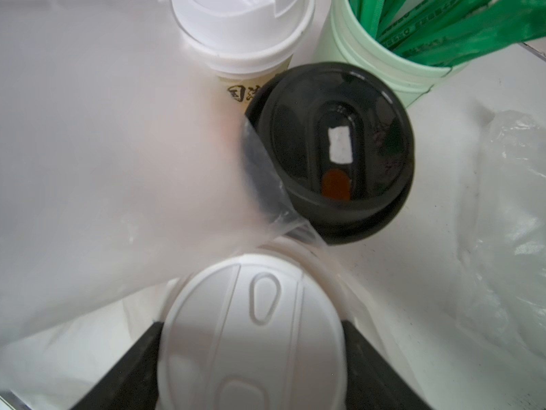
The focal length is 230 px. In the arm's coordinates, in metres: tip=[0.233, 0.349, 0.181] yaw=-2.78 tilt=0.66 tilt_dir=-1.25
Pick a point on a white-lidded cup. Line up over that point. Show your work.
White-lidded cup: pixel (255, 294)
Spot straight below the gripper: (253, 333)
Offset right in the image ≈ 0.000 m
Offset up in the image ≈ 0.016 m
Image right, in the arm's axes = (cos(yaw), sin(yaw)) = (cos(-2.78), sin(-2.78)) = (-0.935, -0.354)
Image up, in the arm's axes = (-sin(yaw), cos(yaw)) = (0.354, -0.935)
Move = offset right × image right + offset up × image up = 0.000 × (-0.935, -0.354) + 0.016 × (0.354, -0.935) = (0.006, -0.015) m
New position = tip + move = (0.233, 0.349) + (0.006, -0.015) = (0.239, 0.334) m
Distance to move = √(0.006² + (-0.015)²) = 0.016 m
Lined up before the move (within 0.02 m)? 0.016 < 0.02, so yes
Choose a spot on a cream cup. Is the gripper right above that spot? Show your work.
Cream cup: pixel (238, 93)
Spot straight below the gripper: (253, 333)
Offset right in the image ≈ -0.010 m
Offset up in the image ≈ 0.127 m
Image right, in the arm's axes = (cos(yaw), sin(yaw)) = (cos(-2.78), sin(-2.78)) = (-0.935, -0.354)
Image up, in the arm's axes = (-sin(yaw), cos(yaw)) = (0.354, -0.935)
Move = offset right × image right + offset up × image up = -0.010 × (-0.935, -0.354) + 0.127 × (0.354, -0.935) = (0.054, -0.115) m
New position = tip + move = (0.233, 0.349) + (0.054, -0.115) = (0.287, 0.234) m
Distance to move = √(0.054² + (-0.115)²) = 0.127 m
Lined up (within 0.02 m)? 0.127 ≥ 0.02, so no
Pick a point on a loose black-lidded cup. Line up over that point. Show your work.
Loose black-lidded cup: pixel (330, 152)
Spot straight below the gripper: (253, 333)
Offset right in the image ≈ 0.034 m
Offset up in the image ≈ 0.072 m
Image right, in the arm's axes = (cos(yaw), sin(yaw)) = (cos(-2.78), sin(-2.78)) = (-0.935, -0.354)
Image up, in the arm's axes = (-sin(yaw), cos(yaw)) = (0.354, -0.935)
Move = offset right × image right + offset up × image up = 0.034 × (-0.935, -0.354) + 0.072 × (0.354, -0.935) = (-0.006, -0.079) m
New position = tip + move = (0.233, 0.349) + (-0.006, -0.079) = (0.227, 0.270) m
Distance to move = √((-0.006)² + (-0.079)²) = 0.079 m
Lined up before the move (within 0.02 m)? 0.079 ≥ 0.02, so no
